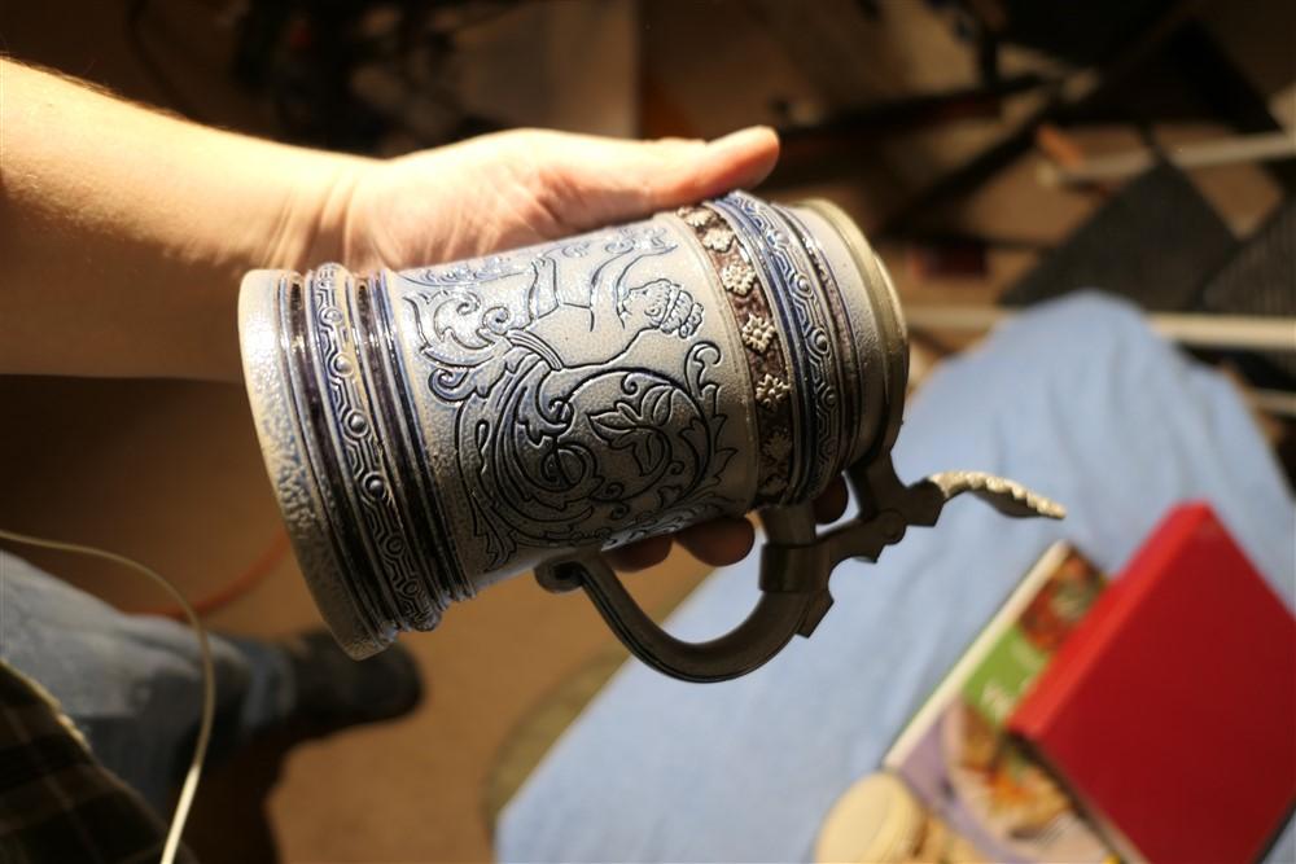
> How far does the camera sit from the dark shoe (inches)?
39.5
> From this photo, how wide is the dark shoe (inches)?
3.9
